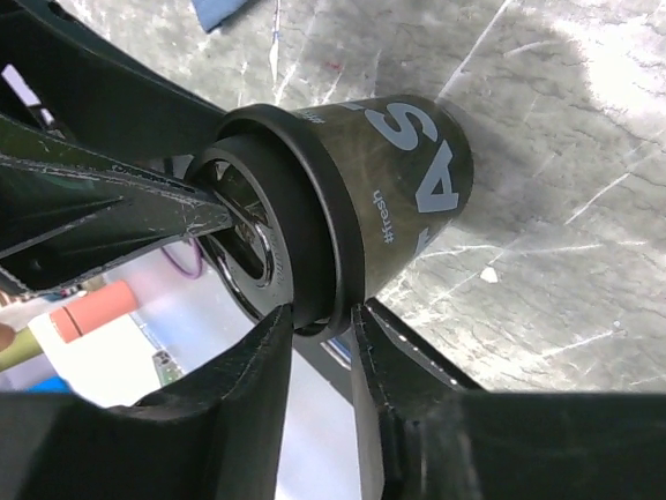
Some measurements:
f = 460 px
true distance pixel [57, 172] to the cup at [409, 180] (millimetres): 116
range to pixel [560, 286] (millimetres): 199
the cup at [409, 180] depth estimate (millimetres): 166
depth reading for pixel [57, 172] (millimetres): 141
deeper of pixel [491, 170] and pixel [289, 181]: pixel [491, 170]
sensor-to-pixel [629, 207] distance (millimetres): 166
